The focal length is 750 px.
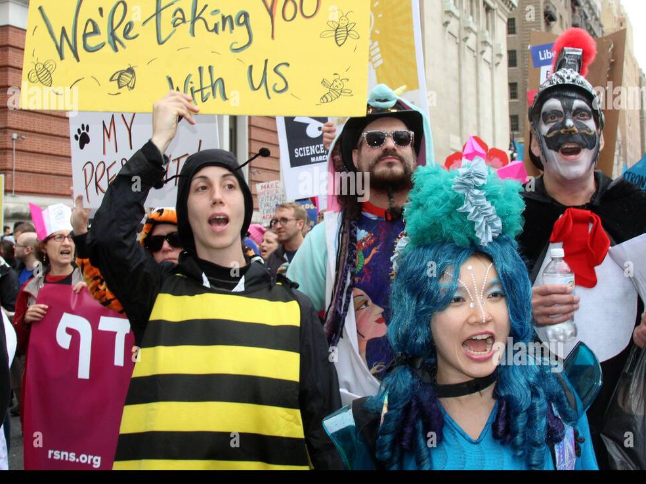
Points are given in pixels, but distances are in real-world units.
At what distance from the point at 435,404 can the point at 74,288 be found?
287 centimetres

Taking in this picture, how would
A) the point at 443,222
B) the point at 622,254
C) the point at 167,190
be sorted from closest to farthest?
the point at 443,222
the point at 622,254
the point at 167,190

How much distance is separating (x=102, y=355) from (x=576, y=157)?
8.84 feet

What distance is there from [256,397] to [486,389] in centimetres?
75

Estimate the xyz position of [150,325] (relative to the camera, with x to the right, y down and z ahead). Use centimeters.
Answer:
(-57, 28, 251)

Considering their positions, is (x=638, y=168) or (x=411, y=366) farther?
(x=638, y=168)

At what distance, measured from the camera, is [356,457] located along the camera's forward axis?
6.89 ft

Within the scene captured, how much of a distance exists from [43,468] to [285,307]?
237cm

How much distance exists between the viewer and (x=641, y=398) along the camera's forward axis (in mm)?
2616

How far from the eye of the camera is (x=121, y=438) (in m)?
2.43

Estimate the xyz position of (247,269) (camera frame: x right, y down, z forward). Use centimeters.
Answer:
(-26, 10, 261)

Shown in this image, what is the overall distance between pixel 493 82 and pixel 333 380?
131 ft

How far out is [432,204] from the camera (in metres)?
2.07

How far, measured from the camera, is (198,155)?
2.69 m

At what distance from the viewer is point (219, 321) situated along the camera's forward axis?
2454 millimetres

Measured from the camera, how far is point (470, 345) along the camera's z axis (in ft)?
6.68

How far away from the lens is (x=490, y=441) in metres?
2.03

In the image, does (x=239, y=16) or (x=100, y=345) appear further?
(x=100, y=345)

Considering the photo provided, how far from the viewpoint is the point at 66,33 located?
2.99 m

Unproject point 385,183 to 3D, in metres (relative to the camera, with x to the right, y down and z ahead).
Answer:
(0.26, -0.24, 3.14)

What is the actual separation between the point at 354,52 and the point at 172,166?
132cm

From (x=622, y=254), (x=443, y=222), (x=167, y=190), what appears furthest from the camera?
(x=167, y=190)

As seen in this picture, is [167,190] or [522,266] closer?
[522,266]
